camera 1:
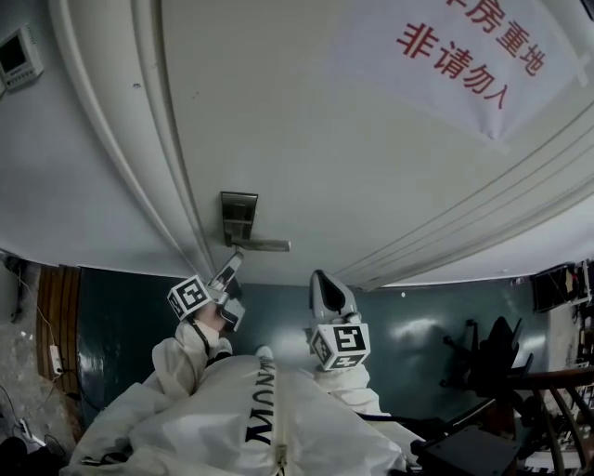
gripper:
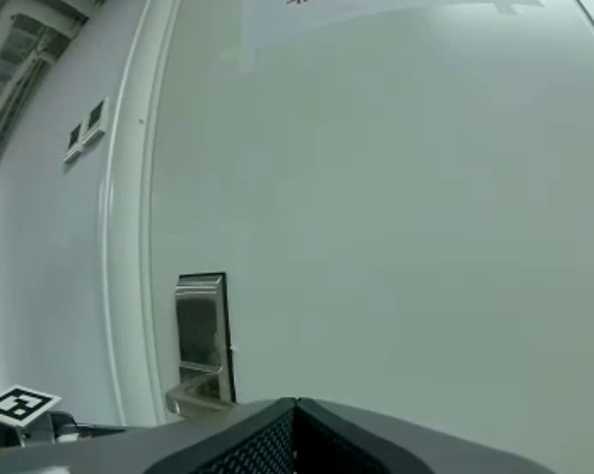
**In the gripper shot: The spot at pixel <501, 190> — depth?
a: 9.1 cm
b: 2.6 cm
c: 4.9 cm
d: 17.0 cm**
d

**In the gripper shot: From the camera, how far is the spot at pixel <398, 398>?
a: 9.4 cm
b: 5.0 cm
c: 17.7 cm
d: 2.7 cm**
c

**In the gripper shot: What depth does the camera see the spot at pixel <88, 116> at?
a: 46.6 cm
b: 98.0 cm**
a

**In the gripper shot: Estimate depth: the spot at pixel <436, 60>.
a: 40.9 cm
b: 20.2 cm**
b

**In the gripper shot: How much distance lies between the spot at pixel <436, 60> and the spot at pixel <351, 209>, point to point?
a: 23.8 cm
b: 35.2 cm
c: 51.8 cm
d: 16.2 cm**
d

